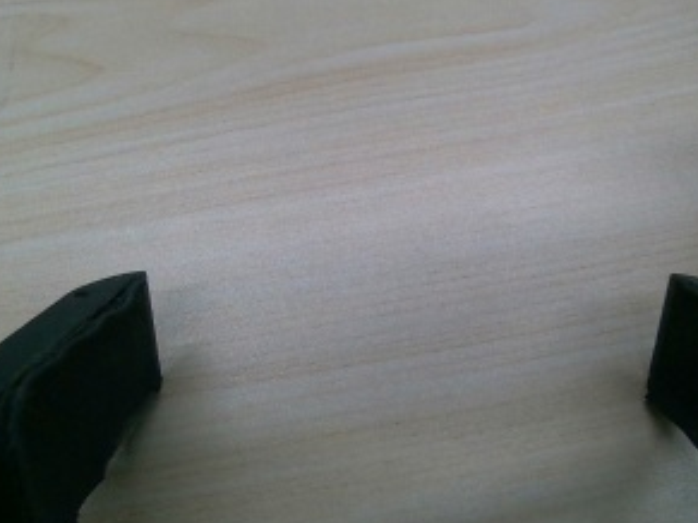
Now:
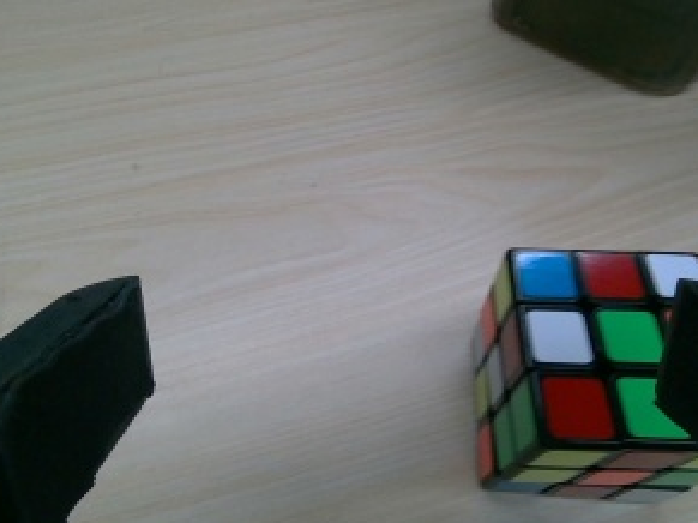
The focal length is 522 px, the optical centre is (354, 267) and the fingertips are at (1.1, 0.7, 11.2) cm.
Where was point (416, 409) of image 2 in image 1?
[669, 259]
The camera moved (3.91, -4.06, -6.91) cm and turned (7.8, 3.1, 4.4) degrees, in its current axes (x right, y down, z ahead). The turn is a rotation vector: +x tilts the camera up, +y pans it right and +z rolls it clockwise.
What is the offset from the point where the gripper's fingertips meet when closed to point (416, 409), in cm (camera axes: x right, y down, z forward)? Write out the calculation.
Same point in image 1: (669, 259)
Lens distortion: small
Without the rotation = (669, 259) rotated by (-7.8, -3.1, -4.4) degrees = (634, 307)
Disparity in x = 634 - 416 = 218 px
Pixels from centre = 634 - 354 = 280 px
Depth = (focal length × move right - pixels from centre × move ahead) / disparity = (522 × 3.91 - 280 × (-6.91)) / 218 = (2041.02 - (-1934.8)) / 218 = 3975.82 / 218 = 18.2 cm
Right of the camera = (x - centre x) × depth / focal length = (416 - 354) × 18.2 / 522 = 2.2 cm
Down from the camera = (y - centre y) × depth / focal length = (409 - 267) × 18.2 / 522 = 5.0 cm
Offset = (right, down, depth) - fingertips = (2.2, 5.0, 18.2) - (1.1, 0.7, 11.2) = (1.1, 4.3, 7.0) cm
Is that point where the fingertips would close? no
